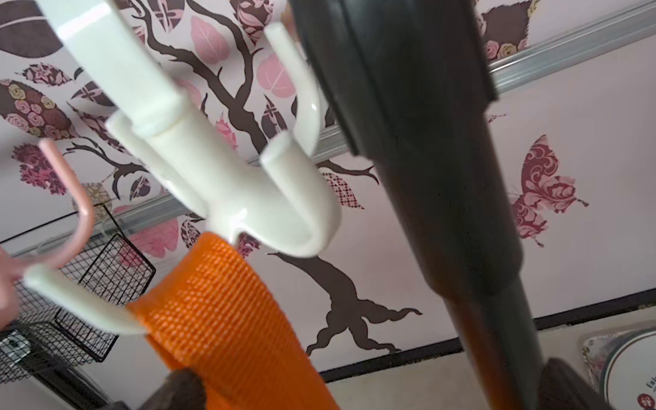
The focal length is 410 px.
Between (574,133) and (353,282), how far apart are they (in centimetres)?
41.3

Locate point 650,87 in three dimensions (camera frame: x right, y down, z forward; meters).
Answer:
(0.421, -0.143, 0.474)

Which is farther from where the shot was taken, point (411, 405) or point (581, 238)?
point (411, 405)

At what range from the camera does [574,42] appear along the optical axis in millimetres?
433

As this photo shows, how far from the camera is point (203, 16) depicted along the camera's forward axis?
484 millimetres

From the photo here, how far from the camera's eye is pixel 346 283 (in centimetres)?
72.1

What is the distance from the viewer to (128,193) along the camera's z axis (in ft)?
2.123

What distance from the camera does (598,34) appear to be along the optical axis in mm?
425

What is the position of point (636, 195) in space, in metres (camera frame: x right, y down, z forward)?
(0.464, -0.013, 0.563)

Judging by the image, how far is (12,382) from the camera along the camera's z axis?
2.736 feet

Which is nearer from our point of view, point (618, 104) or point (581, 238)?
point (618, 104)

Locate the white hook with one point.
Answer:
[208,172]

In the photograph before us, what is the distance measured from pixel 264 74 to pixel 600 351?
0.606m

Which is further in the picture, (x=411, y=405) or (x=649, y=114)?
(x=411, y=405)

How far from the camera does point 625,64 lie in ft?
1.512

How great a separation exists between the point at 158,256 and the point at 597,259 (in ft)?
2.373

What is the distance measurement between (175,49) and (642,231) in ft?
2.368

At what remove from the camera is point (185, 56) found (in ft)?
1.690
